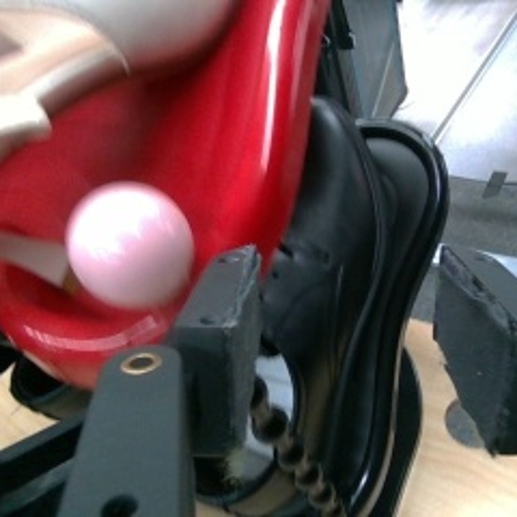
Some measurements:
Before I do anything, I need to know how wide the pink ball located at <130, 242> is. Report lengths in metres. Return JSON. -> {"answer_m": 0.030}
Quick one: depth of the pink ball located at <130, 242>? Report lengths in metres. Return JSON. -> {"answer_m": 0.113}
